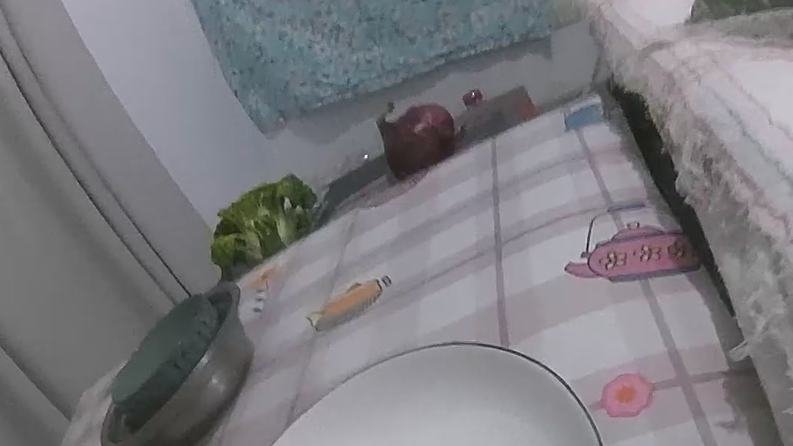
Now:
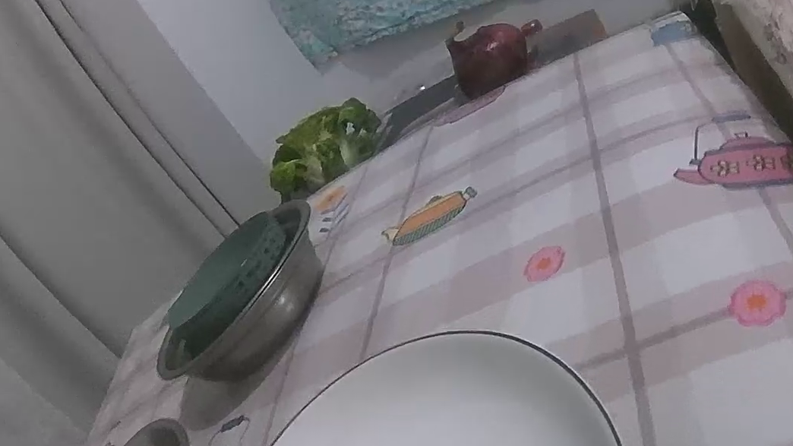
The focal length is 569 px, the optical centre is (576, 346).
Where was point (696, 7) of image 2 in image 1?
[613, 87]
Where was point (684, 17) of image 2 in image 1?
[597, 100]
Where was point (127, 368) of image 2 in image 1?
[77, 433]
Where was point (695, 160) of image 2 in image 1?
[586, 253]
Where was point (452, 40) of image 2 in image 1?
[383, 120]
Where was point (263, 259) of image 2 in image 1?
[195, 341]
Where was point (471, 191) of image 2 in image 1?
[387, 279]
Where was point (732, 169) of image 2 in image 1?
[619, 261]
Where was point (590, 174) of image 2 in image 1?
[491, 266]
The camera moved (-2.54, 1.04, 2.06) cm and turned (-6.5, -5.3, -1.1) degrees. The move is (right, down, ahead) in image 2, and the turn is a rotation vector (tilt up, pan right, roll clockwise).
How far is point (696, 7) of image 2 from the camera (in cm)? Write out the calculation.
Match in image 1: (613, 87)
Lens distortion: too large to triangulate
Estimated depth ~ 44.0 cm
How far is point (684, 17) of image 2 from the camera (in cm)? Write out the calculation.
Match in image 1: (597, 100)
Lens distortion: too large to triangulate
Estimated depth ~ 42.1 cm
